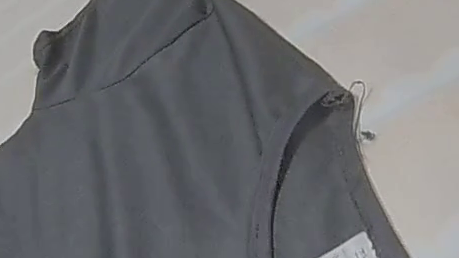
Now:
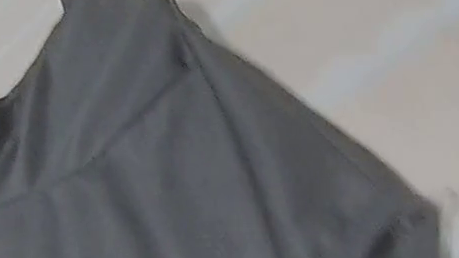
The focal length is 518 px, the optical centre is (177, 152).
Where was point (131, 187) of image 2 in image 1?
[157, 89]
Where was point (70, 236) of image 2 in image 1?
[107, 123]
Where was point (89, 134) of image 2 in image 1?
[129, 56]
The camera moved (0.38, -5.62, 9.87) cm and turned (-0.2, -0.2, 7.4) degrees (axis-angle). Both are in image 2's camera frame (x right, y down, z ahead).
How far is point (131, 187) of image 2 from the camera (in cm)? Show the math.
Match in image 1: (157, 89)
Lens distortion: small
Without the rotation = (157, 89) rotated by (0.2, 0.2, -7.4) degrees = (151, 90)
Parallax in y = 90 - 187 = -97 px
Pixels from centre = 90 - 152 = -62 px
Depth = (focal length × move down - pixels from centre × move ahead) / parallax = (518 × (-5.62) - (-62) × 9.87) / (-97) = (-2911.16 - (-611.94)) / (-97) = -2299.22 / (-97) = 23.7 cm
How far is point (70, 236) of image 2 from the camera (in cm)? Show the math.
Match in image 1: (107, 123)
Lens distortion: small
Without the rotation = (107, 123) rotated by (0.2, 0.2, -7.4) degrees = (106, 130)
Parallax in y = 130 - 236 = -106 px
Pixels from centre = 130 - 152 = -22 px
Depth = (focal length × move down - pixels from centre × move ahead) / parallax = (518 × (-5.62) - (-22) × 9.87) / (-106) = (-2911.16 - (-217.14)) / (-106) = -2694.02 / (-106) = 25.4 cm
